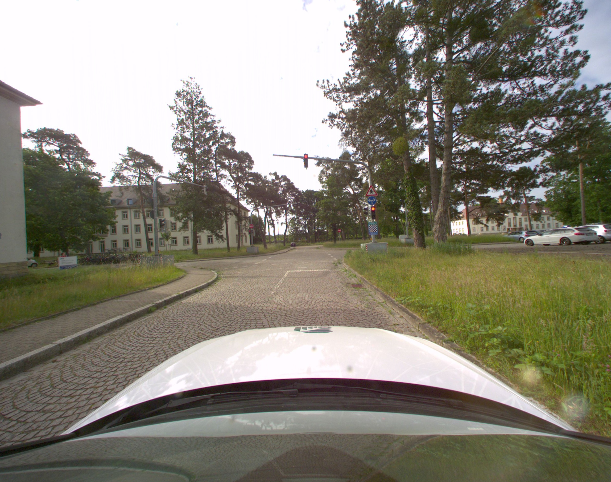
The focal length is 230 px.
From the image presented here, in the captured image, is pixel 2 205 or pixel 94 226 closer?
pixel 2 205

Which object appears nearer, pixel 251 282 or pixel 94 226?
pixel 251 282

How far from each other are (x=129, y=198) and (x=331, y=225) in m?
53.3

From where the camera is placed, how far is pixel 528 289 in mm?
3522

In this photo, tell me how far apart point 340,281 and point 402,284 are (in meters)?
2.76

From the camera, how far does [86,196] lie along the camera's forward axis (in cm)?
2653

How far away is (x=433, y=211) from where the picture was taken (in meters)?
15.1

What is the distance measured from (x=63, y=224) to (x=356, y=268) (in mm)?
32756

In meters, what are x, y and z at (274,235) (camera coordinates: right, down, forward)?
(-10.30, -1.21, 67.79)

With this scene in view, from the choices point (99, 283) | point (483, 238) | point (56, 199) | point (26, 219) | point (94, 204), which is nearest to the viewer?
point (99, 283)

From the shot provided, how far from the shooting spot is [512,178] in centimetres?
1604

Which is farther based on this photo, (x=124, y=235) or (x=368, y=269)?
(x=124, y=235)

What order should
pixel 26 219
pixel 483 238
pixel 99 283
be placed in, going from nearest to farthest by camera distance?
pixel 99 283 → pixel 26 219 → pixel 483 238

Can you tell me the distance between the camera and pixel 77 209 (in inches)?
986

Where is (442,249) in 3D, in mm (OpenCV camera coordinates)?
(6673, 494, 11500)

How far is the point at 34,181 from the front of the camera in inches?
962

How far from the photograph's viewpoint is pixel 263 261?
19.0 metres

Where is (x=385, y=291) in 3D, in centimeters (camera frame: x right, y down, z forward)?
(206, 140, 626)

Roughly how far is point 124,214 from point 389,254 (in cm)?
6601

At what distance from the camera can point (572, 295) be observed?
342 centimetres

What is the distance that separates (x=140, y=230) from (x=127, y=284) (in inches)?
2317

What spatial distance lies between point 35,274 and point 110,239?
50.3 m

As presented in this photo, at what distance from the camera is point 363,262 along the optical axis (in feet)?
36.0
